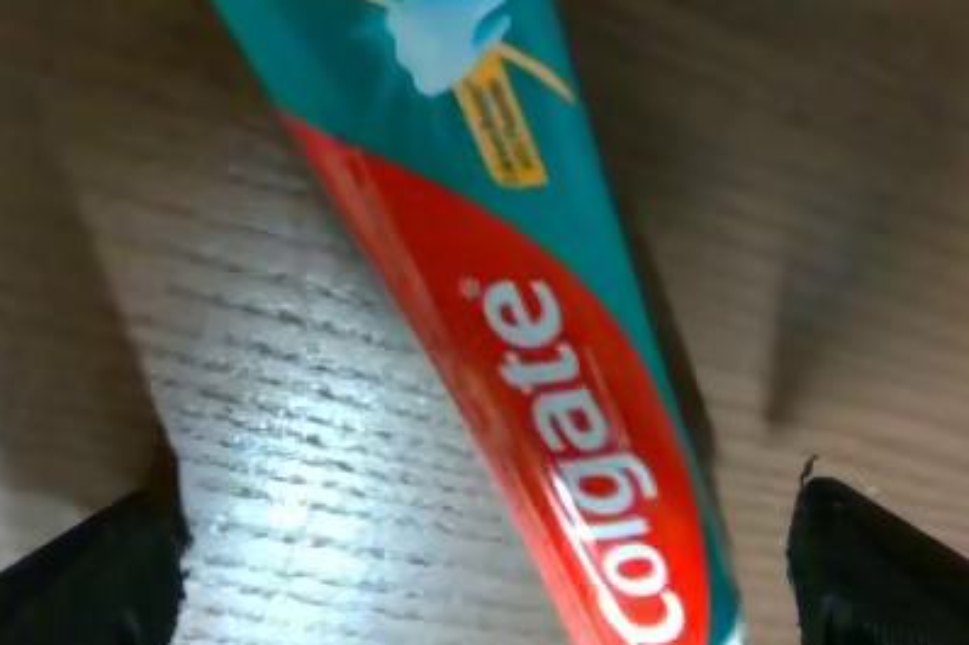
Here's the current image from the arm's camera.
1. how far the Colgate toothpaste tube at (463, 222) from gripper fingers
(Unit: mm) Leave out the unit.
44
